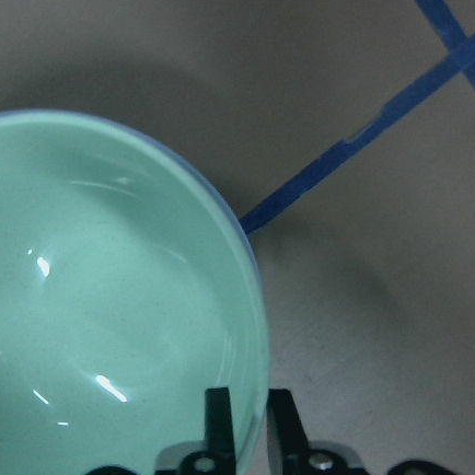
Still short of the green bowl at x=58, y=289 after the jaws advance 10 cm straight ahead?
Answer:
No
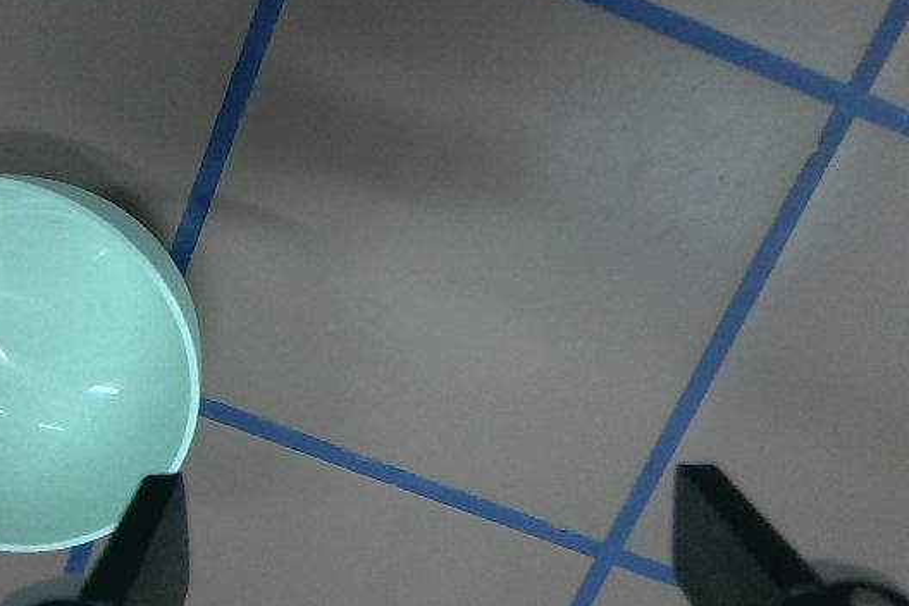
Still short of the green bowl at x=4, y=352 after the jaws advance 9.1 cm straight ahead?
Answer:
Yes
